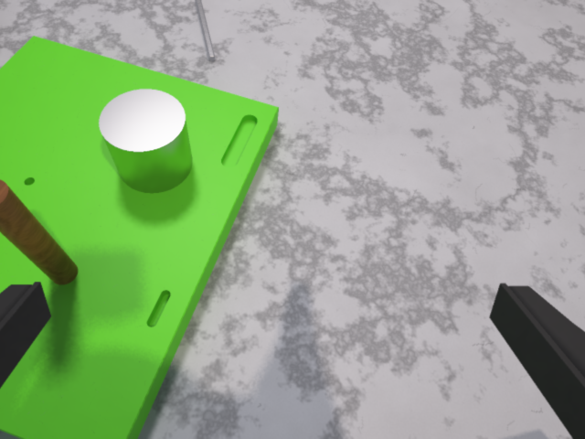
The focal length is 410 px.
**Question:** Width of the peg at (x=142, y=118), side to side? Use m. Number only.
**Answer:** 0.040

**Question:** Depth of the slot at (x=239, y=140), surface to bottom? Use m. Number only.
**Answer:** 0.004

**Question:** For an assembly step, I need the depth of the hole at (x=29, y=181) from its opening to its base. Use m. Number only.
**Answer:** 0.005

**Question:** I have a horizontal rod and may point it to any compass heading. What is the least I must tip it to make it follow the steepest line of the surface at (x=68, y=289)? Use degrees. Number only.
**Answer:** 1

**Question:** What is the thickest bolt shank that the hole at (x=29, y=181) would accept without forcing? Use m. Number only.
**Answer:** 0.005

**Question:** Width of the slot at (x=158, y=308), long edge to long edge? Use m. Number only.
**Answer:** 0.005

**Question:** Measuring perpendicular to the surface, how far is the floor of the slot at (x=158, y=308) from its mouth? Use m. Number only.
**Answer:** 0.006

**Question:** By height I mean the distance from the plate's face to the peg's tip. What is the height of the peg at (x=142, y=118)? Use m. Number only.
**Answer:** 0.034

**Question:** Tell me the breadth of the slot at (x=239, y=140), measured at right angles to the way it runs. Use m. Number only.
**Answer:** 0.009

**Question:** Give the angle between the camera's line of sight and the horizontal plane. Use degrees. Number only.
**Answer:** 59

